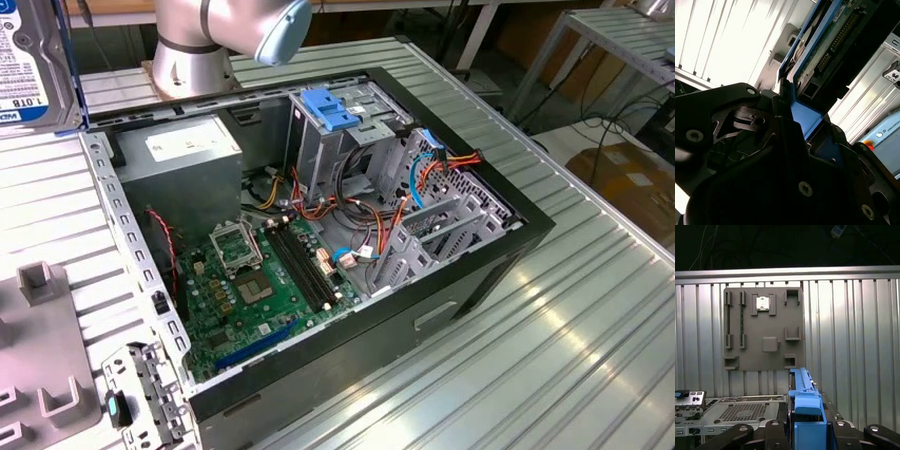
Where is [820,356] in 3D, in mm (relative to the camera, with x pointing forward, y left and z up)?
(495, -87, -52)

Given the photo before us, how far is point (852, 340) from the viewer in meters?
0.495

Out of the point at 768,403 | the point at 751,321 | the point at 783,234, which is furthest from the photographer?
the point at 783,234

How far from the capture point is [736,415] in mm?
360

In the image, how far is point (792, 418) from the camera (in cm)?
12.3

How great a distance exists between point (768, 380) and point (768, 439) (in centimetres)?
41.0

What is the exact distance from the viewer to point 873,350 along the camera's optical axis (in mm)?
494

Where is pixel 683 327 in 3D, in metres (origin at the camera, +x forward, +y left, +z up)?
(0.499, 0.278, 0.027)

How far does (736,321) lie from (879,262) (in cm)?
127.9

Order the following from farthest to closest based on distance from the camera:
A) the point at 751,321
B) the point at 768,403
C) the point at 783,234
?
the point at 783,234 → the point at 751,321 → the point at 768,403

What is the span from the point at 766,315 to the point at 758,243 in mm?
1072

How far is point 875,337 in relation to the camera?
495 mm

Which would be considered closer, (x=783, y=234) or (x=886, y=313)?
(x=886, y=313)

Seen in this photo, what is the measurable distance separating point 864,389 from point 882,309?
222 mm

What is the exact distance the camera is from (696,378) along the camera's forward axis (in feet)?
1.626

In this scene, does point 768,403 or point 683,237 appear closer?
point 768,403

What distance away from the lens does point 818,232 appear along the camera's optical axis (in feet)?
4.383

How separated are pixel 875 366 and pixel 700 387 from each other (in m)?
0.473

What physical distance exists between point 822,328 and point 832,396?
183 mm

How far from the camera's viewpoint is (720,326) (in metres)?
0.498

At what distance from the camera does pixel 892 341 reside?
495mm

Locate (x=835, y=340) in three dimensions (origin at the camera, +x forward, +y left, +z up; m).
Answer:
(0.495, -0.130, -0.008)
